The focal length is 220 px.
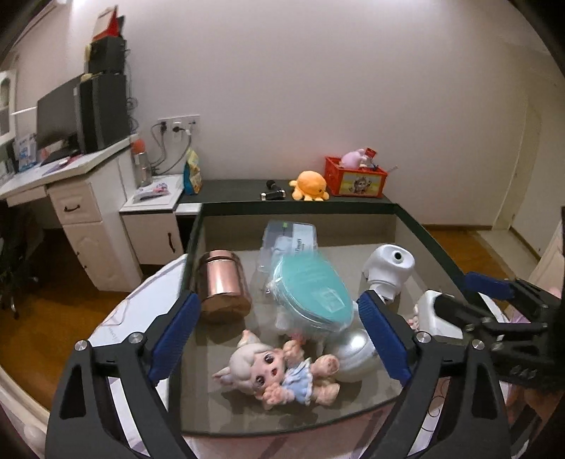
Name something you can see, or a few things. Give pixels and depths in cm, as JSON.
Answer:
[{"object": "teal container", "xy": [311, 288], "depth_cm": 14.3}]

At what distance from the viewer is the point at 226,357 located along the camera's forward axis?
15.5cm

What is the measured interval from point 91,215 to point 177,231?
1.372 ft

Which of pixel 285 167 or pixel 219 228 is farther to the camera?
pixel 285 167

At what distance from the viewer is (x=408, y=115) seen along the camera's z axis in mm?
1090

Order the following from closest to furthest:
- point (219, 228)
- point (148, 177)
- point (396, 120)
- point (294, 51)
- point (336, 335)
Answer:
point (336, 335)
point (219, 228)
point (294, 51)
point (148, 177)
point (396, 120)

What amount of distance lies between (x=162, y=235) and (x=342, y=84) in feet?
4.047

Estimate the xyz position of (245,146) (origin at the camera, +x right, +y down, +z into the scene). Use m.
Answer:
(-0.170, -0.473, 1.127)

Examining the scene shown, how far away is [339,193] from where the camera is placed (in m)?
1.135

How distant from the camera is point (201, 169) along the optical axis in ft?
3.818

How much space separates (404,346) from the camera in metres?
0.063

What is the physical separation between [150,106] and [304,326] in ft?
4.192

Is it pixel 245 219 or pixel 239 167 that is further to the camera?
pixel 239 167

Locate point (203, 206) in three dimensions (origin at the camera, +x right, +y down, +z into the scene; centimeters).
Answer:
(-8.5, -3.0, 24.1)

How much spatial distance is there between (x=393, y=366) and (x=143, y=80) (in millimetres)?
1369

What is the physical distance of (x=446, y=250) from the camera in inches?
58.17

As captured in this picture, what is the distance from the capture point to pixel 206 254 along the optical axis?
0.638ft

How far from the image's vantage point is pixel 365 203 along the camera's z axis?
279 mm
